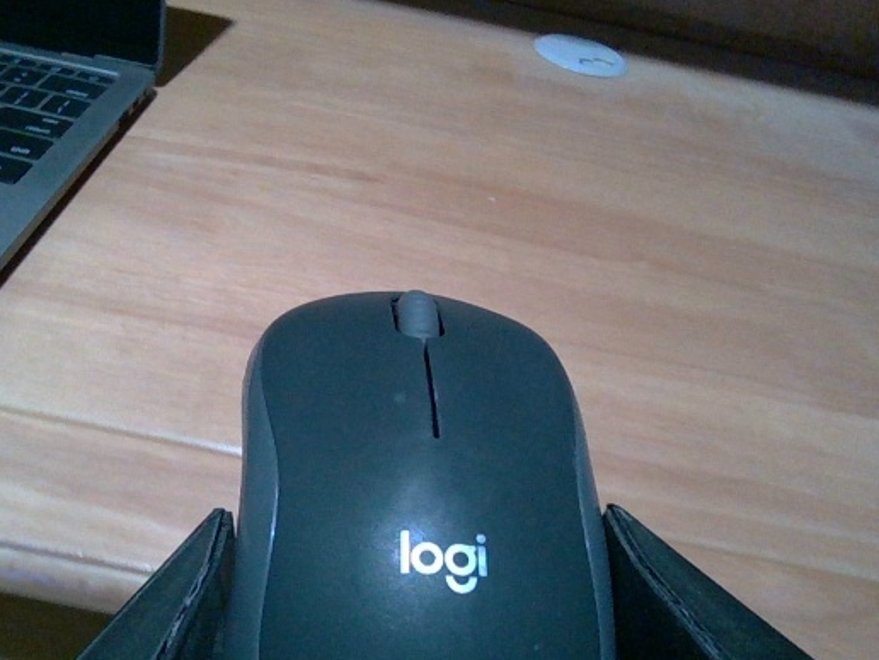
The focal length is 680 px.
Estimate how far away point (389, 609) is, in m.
0.082
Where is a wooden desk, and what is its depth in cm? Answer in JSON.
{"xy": [372, 188], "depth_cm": 30.6}
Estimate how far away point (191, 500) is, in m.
0.179
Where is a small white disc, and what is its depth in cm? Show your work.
Position in the image: (580, 57)
Edges: (533, 44), (625, 67)
Apparent size = √((625 − 533)² + (67 − 44)²) = 95 px
True size ≈ 6.6 cm
Depth = focal length × true size / apparent size = 680 × 6.6 / 95 = 47.2 cm
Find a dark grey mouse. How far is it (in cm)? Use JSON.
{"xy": [423, 529], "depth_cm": 8.7}
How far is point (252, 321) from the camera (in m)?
0.231
